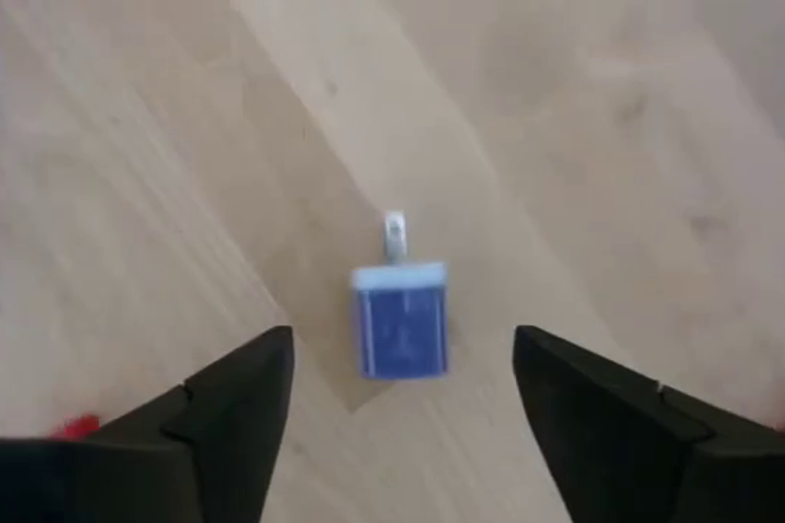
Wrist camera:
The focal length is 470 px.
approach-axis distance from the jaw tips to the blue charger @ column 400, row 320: 3 centimeters
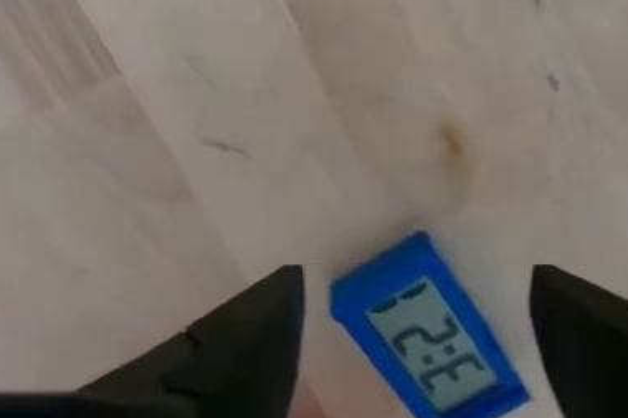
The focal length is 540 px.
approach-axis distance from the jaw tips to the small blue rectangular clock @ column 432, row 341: 4 centimeters
